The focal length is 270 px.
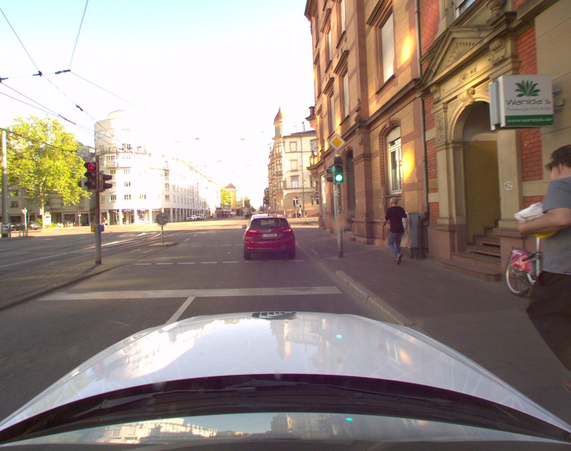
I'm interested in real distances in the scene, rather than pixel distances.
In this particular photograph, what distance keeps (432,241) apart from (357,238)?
14.9 feet

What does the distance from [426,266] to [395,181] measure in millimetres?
4112

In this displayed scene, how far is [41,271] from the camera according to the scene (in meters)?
6.94

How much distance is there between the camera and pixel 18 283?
18.2ft

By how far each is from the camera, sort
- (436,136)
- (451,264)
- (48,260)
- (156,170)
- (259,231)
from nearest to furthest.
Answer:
(451,264) → (436,136) → (259,231) → (48,260) → (156,170)

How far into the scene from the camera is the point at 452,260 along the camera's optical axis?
6434 mm

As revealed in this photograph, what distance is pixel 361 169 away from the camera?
11107 mm

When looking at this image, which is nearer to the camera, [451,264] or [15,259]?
[451,264]

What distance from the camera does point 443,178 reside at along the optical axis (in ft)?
21.8

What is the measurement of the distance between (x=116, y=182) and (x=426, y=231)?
64151 millimetres

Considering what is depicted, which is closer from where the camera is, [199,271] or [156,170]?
[199,271]

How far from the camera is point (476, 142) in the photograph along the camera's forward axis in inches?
256

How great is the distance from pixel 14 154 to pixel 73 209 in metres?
15.8

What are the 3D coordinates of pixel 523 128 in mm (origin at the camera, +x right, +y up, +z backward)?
(3459, 1406, -4088)

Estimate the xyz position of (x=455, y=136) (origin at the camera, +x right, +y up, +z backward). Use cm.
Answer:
(393, 205, -643)

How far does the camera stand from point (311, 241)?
1350 cm

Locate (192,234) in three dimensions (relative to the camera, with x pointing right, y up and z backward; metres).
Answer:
(-6.86, -0.60, -19.78)

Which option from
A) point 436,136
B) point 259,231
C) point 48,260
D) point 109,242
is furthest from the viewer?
point 109,242

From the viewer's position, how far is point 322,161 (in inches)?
673

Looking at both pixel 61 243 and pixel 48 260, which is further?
pixel 61 243

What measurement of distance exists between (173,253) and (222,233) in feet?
30.8

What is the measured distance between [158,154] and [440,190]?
64.4 metres

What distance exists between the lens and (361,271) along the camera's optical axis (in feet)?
21.3
